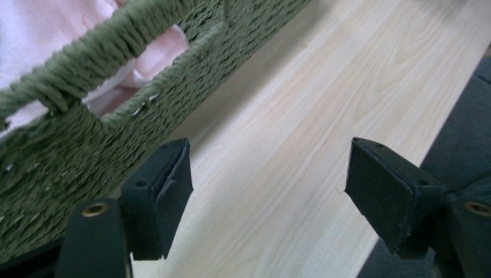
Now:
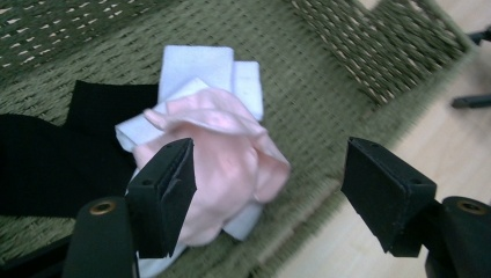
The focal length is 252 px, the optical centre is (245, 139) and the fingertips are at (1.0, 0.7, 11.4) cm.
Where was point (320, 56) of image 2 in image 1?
out of view
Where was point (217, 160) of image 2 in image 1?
[68, 24]
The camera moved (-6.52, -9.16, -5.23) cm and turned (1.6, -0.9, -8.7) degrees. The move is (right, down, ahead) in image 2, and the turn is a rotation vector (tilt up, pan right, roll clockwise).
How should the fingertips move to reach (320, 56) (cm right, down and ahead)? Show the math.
Match in image 1: out of view, so can't triangulate
Depth by eye ≈ 30.3 cm
Right of the camera = (x - centre x) · depth / focal length = (320 - 245) · 30.3 / 252 = 9.0 cm
Down from the camera = (y - centre y) · depth / focal length = (56 - 139) · 30.3 / 252 = -10.0 cm
Offset = (right, down, depth) - fingertips = (9.0, -10.0, 30.3) - (1.0, 0.7, 11.4) = (8.0, -10.7, 18.9) cm
Between the fingers? no
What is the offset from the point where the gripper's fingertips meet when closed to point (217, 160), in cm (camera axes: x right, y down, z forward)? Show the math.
Match in image 1: (68, 24)
Lens distortion: small
With the camera's turn undone = (68, 24) rotated by (-1.6, 0.9, 8.7) degrees = (95, 9)
Shift in y = 9 - 160 = -151 px
Pixels from centre = 9 - 139 = -130 px
Depth = (focal length · move down - pixels from centre · move ahead) / shift = (252 · (-9.16) - (-130) · (-5.23)) / (-151) = (-2308.32 - 679.9) / (-151) = -2988.22 / (-151) = 19.8 cm
Right of the camera = (x - centre x) · depth / focal length = (217 - 245) · 19.8 / 252 = -2.2 cm
Down from the camera = (y - centre y) · depth / focal length = (160 - 139) · 19.8 / 252 = 1.7 cm
Offset = (right, down, depth) - fingertips = (-2.2, 1.7, 19.8) - (1.0, 0.7, 11.4) = (-3.2, 1.0, 8.4) cm
Between the fingers? no
